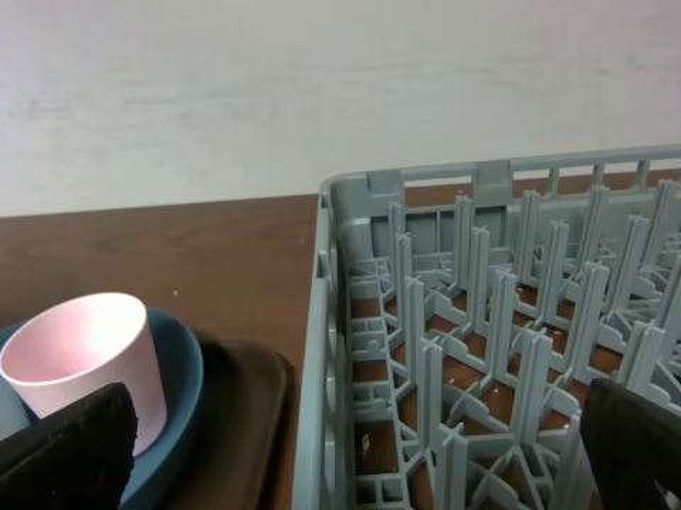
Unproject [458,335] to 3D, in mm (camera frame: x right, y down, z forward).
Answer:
(87, 59, 338)

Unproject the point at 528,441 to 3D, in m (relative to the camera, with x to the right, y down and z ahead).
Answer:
(0.104, 0.103, 0.251)

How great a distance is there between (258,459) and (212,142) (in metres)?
0.424

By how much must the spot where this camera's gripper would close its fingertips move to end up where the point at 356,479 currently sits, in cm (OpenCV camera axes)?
(0.7, 8.4, 14.8)

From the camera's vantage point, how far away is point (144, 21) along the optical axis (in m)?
0.522

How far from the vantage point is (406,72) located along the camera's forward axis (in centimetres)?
53.6

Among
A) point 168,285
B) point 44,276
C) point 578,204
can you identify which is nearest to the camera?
point 578,204

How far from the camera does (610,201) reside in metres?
0.400

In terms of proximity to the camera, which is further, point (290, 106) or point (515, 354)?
point (290, 106)

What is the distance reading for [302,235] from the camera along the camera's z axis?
52.1 cm

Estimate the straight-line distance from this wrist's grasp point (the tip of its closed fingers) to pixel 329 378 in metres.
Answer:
0.123

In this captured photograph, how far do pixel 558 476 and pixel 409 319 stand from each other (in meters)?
0.113

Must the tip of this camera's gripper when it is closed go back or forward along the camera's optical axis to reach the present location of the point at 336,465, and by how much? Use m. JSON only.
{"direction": "forward", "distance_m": 0.098}

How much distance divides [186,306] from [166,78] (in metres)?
0.295

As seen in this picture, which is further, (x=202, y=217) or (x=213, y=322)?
(x=202, y=217)

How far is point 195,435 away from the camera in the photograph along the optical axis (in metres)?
0.267

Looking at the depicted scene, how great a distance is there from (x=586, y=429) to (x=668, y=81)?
0.603 m

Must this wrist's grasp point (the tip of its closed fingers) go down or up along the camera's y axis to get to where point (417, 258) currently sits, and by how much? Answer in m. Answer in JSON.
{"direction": "up", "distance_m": 0.031}

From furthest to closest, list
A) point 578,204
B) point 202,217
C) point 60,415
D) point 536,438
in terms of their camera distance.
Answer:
point 202,217 → point 578,204 → point 536,438 → point 60,415

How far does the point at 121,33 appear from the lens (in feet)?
1.735

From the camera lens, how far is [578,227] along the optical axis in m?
0.403

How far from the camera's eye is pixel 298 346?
1.192 feet

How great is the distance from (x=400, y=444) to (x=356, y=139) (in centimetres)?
40.4

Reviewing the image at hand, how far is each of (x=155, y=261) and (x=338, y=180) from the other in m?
0.241

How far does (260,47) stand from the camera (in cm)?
53.0

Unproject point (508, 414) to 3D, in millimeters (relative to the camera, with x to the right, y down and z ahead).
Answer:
(103, 98, 279)

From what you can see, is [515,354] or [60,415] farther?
[515,354]
